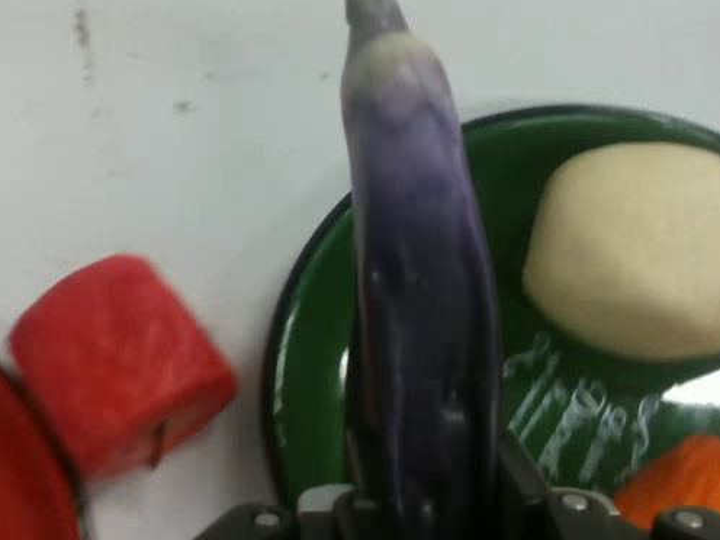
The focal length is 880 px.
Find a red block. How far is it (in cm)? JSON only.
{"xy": [122, 365], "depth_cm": 27.8}
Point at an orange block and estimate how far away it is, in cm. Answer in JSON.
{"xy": [696, 485], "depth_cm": 26.7}
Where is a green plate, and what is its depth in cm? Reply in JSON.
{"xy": [311, 392], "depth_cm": 30.8}
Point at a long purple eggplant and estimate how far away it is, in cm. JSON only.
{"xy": [420, 262], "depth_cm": 15.7}
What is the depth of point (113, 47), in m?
0.386
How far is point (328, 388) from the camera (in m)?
0.313
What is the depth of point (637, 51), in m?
0.369
